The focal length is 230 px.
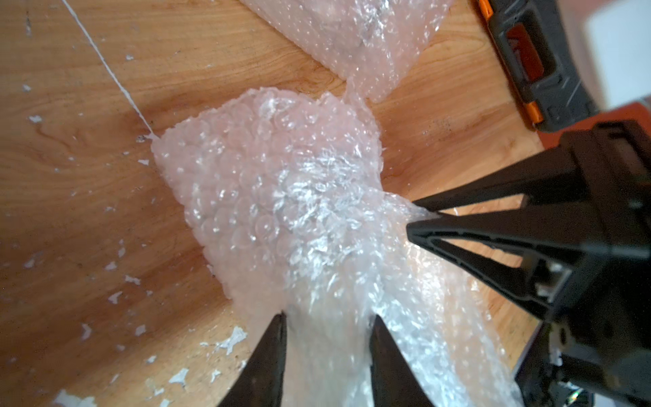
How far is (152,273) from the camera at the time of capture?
0.138 meters

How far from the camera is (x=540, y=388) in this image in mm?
267

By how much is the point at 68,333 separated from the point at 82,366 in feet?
0.059

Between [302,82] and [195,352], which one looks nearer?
[195,352]

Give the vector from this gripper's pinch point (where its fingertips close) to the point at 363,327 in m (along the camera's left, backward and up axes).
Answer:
(-0.014, 0.000, -0.001)

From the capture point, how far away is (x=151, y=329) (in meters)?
0.133

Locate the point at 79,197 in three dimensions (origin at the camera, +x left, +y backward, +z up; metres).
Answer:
(0.143, -0.130, 0.000)

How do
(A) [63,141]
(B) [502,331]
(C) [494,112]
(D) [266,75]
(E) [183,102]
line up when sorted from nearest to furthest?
(A) [63,141]
(E) [183,102]
(D) [266,75]
(B) [502,331]
(C) [494,112]

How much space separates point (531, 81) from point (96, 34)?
55.1 cm

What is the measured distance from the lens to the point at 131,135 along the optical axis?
5.77 inches

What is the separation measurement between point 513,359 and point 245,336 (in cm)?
31.1

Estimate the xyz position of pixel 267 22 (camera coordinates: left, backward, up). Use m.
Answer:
(0.056, -0.205, 0.147)

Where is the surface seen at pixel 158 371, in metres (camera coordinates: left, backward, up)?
(0.099, -0.131, -0.094)

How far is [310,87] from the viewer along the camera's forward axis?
21.5cm

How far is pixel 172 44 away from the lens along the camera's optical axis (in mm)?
168

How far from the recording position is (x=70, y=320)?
12.0 cm

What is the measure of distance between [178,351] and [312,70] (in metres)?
0.230

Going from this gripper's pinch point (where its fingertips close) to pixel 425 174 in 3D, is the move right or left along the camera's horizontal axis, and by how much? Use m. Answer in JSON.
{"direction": "right", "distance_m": 0.110}

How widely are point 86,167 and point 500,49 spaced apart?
1.846 feet

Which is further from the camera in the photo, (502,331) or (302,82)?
(502,331)

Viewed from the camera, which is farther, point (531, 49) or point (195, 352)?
point (531, 49)

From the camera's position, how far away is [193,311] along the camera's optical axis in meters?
0.143

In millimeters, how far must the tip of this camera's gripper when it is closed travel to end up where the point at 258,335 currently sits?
67

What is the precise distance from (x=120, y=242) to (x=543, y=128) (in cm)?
56.4

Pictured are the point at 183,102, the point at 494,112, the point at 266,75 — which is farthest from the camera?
the point at 494,112

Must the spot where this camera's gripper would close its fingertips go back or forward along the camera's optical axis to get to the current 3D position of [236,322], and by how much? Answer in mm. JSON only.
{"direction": "forward", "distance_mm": 57}

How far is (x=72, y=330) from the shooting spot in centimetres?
11.9
